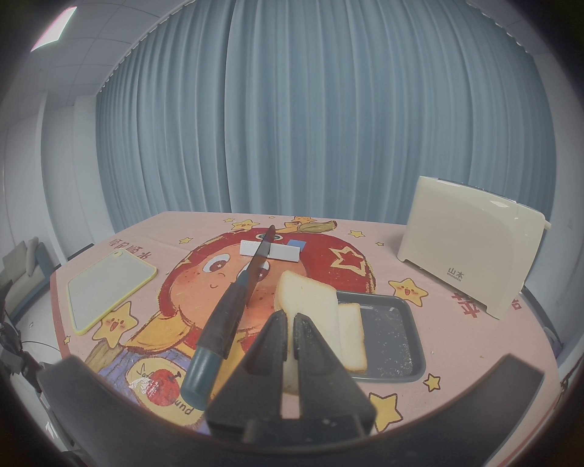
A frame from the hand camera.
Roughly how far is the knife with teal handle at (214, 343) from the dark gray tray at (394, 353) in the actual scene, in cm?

16.5 cm

